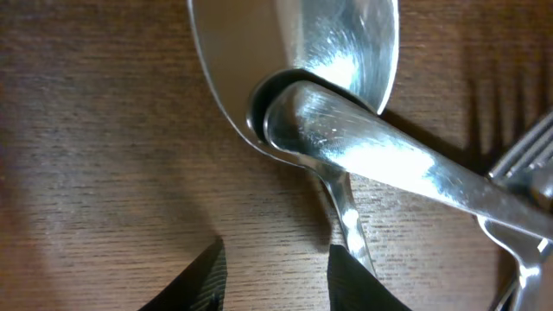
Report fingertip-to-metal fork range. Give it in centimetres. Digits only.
8.6
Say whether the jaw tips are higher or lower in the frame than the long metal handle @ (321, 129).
lower
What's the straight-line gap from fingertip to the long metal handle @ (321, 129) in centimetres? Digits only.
4.9
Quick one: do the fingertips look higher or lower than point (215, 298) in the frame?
higher
